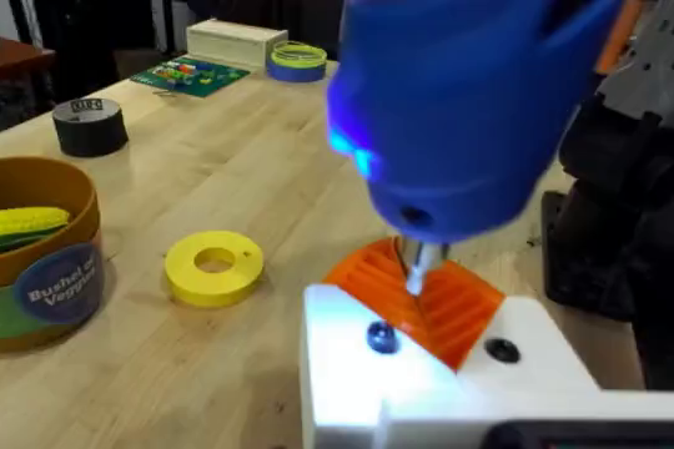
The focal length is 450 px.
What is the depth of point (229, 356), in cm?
34.7
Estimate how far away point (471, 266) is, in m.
0.447
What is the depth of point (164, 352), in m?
0.347
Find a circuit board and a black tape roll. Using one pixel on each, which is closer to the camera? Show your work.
Circuit board: at (185, 75), depth ≈ 83.8 cm
Black tape roll: at (89, 119), depth ≈ 59.0 cm
Compare the depths: 59.0 < 83.8
Answer: black tape roll
